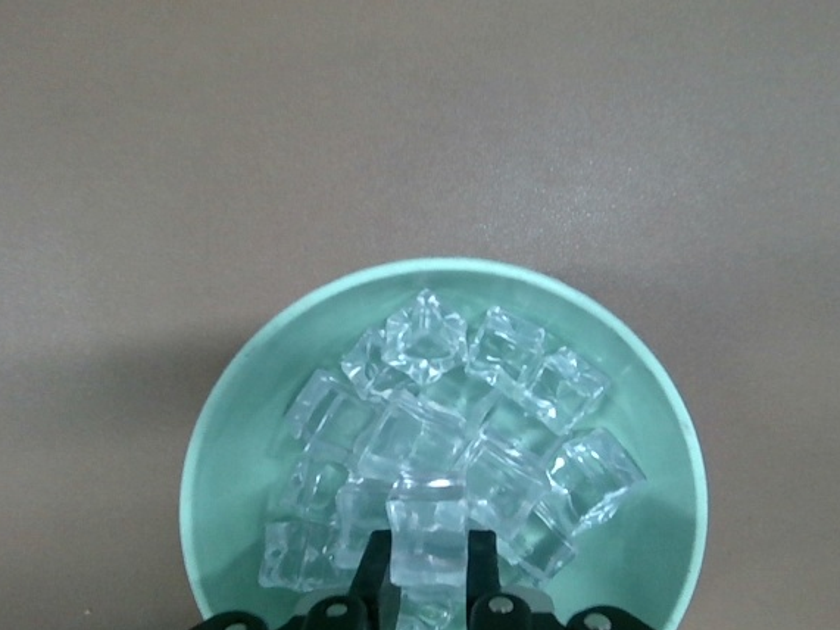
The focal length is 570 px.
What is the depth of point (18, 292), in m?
0.189
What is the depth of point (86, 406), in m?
0.194
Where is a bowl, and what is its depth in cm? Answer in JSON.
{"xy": [637, 563], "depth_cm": 16.2}
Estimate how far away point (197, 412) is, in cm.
19.5
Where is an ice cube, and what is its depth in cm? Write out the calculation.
Pixel: (506, 346)
Endpoints: (490, 383), (522, 319)
Size in pixels = sqrt((522 - 490)^2 + (383 - 319)^2) = 72 px
Real size ≈ 2.1 cm
Distance = focal length * real size / size in pixels = 570 * 2.1 / 72 = 16.6 cm
